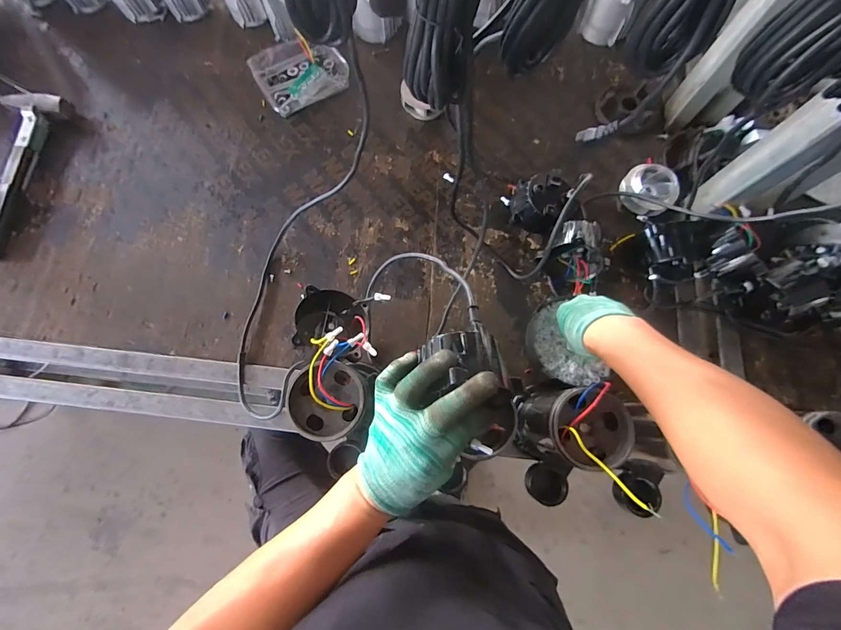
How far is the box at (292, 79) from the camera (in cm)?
75.0
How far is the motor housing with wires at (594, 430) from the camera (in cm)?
49.1
